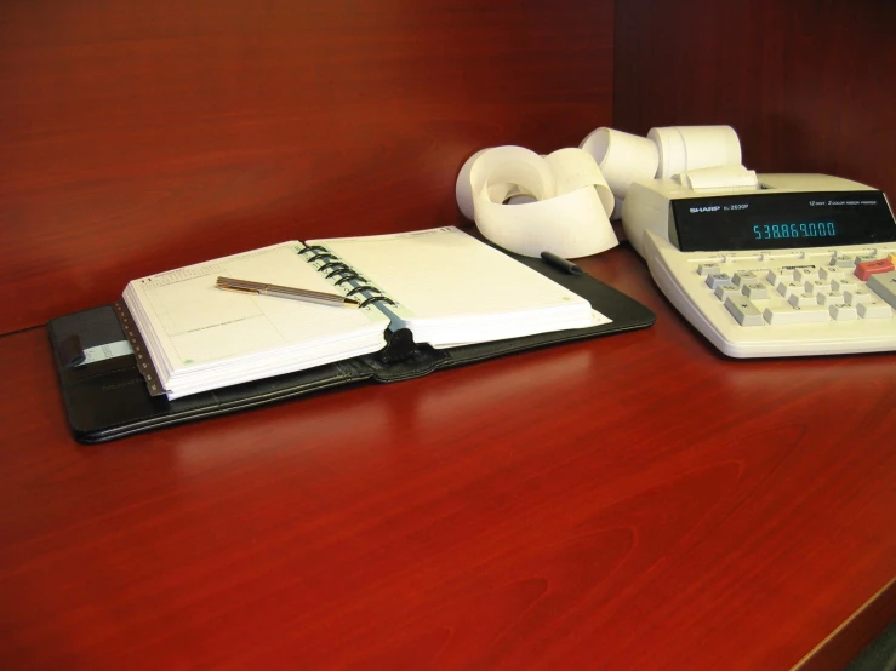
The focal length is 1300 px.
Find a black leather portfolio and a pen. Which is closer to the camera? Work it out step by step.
Black leather portfolio: at (136, 409), depth ≈ 79.3 cm
Pen: at (285, 292), depth ≈ 88.8 cm
Compare the depths: 79.3 < 88.8
Answer: black leather portfolio
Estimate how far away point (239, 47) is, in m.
0.99
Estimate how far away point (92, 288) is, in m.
0.97
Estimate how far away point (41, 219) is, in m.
0.94
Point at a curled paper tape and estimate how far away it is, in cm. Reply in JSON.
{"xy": [548, 196], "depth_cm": 107.3}
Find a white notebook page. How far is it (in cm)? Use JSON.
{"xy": [448, 273], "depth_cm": 94.4}
